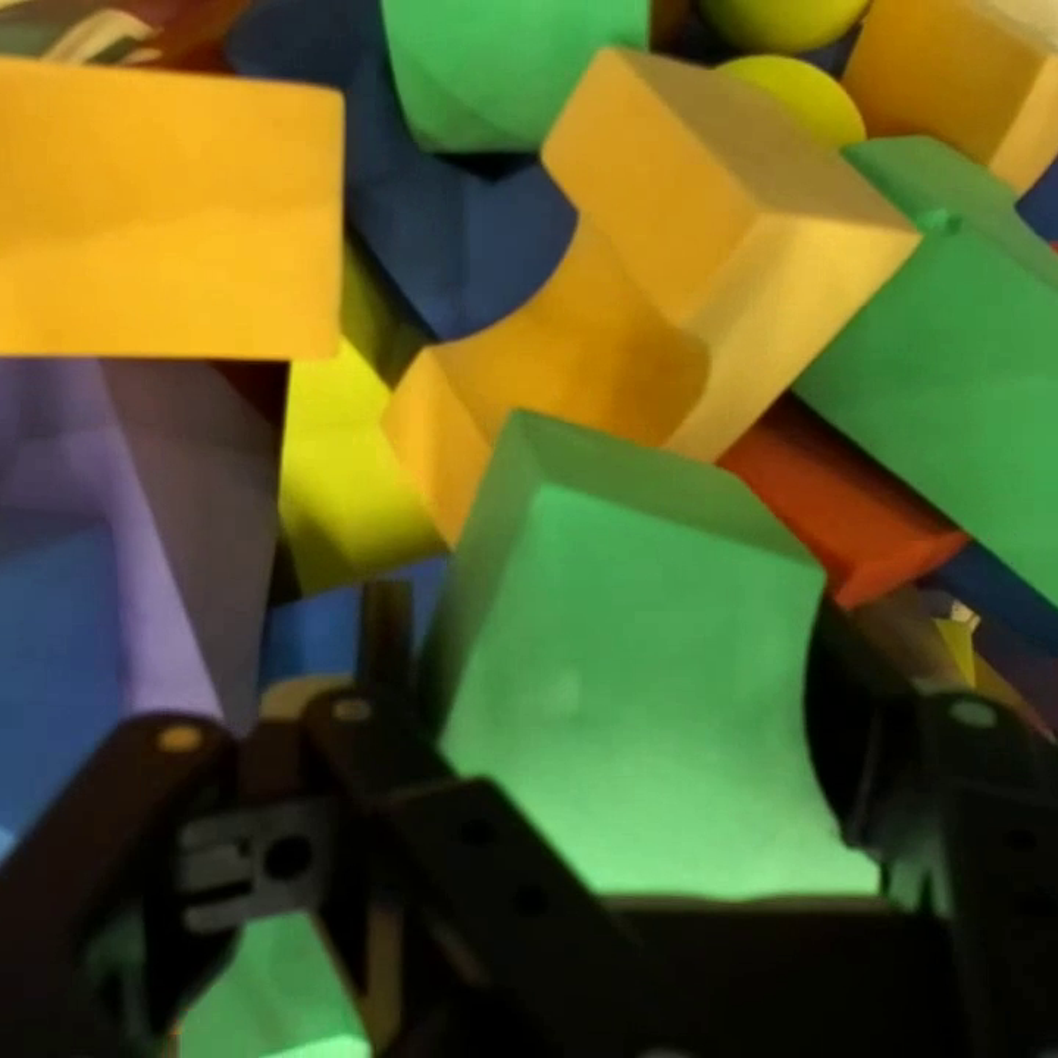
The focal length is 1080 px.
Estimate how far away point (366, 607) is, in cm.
14.9
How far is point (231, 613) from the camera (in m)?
0.201
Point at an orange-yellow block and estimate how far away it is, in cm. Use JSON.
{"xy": [37, 207], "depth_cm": 14.2}
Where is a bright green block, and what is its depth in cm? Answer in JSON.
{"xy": [617, 641], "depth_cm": 13.5}
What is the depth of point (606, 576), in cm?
13.4
